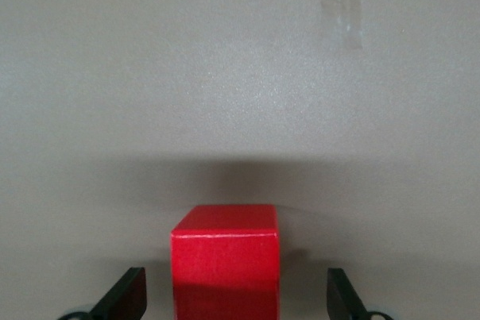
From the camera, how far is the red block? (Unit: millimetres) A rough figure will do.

Around 138 millimetres

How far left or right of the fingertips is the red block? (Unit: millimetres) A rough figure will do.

4 millimetres left

